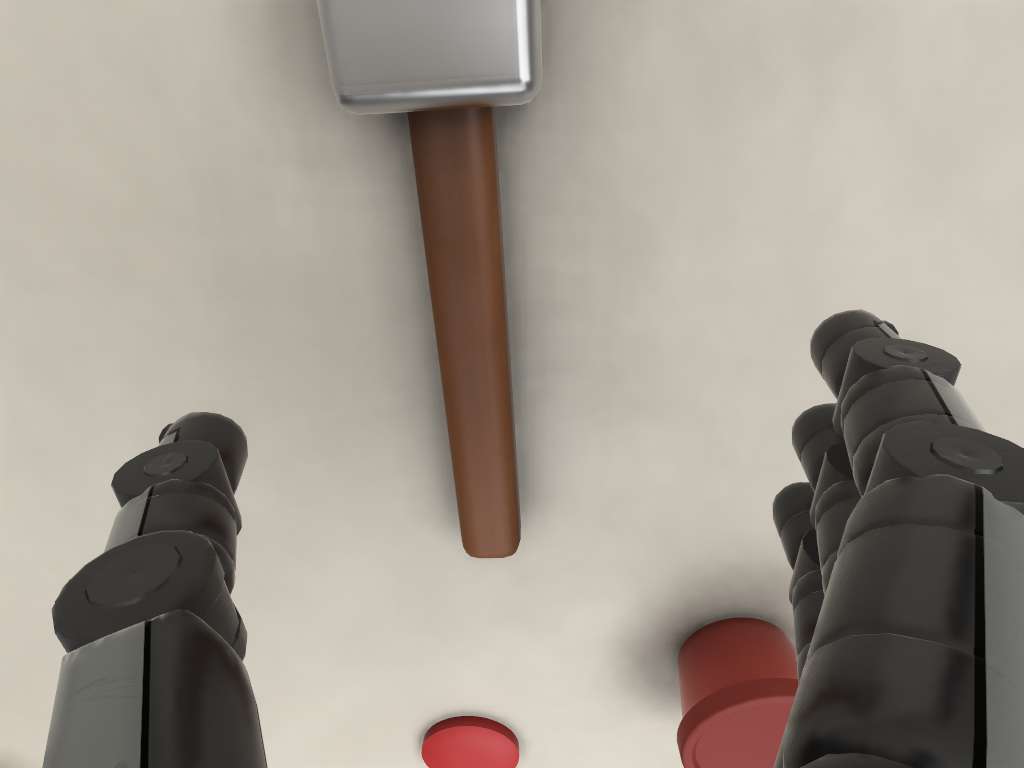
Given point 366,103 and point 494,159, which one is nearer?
point 366,103

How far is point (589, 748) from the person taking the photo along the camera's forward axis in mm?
339

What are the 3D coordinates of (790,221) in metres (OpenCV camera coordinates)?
(0.099, -0.058, 0.194)

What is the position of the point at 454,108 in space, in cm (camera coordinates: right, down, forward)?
(-1.5, -7.3, 14.5)

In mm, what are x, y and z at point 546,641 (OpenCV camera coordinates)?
(19, 139, 296)

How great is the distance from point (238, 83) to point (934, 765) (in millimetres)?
222

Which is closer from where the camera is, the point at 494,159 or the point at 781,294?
the point at 494,159

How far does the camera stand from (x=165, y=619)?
0.250 ft

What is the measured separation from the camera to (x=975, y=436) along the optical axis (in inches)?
2.82

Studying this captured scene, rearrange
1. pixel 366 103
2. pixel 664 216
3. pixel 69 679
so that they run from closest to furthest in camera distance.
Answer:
pixel 69 679
pixel 366 103
pixel 664 216

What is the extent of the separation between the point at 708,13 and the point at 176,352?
228mm

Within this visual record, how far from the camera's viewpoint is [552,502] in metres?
0.253

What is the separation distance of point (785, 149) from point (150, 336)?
24.7 cm

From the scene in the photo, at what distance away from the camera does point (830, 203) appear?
0.191 m

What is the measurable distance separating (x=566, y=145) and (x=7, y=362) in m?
0.243

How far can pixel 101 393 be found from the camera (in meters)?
0.233

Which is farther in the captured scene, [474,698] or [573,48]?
[474,698]

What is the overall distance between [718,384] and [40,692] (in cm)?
42.3

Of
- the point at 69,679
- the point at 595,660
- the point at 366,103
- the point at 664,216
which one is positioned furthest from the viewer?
the point at 595,660

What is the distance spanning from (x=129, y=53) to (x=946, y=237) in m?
0.283

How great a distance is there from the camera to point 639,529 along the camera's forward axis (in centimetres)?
25.9

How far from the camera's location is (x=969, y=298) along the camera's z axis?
0.671 ft

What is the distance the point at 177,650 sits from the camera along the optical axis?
0.237 feet
